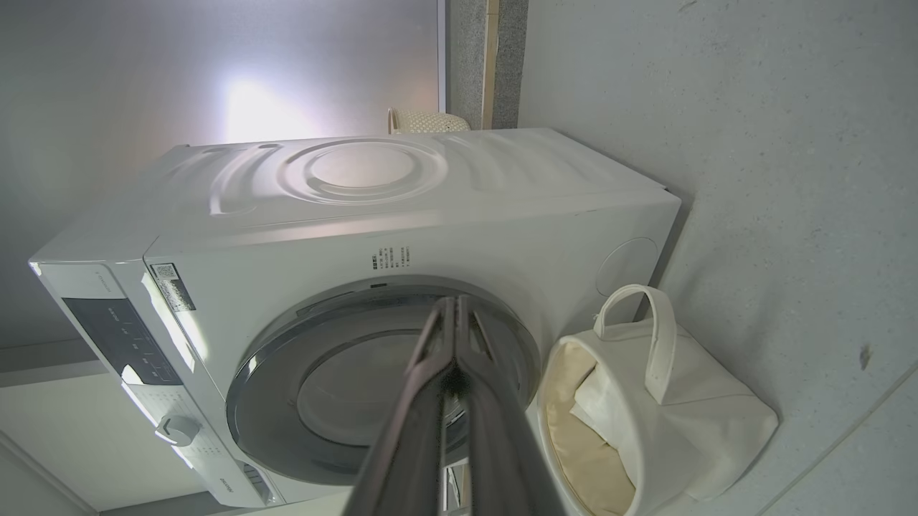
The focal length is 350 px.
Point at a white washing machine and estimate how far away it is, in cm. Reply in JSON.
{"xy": [247, 280], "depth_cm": 36.9}
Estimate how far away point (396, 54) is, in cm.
102.7
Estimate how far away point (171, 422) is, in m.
0.455
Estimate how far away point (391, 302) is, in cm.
40.7
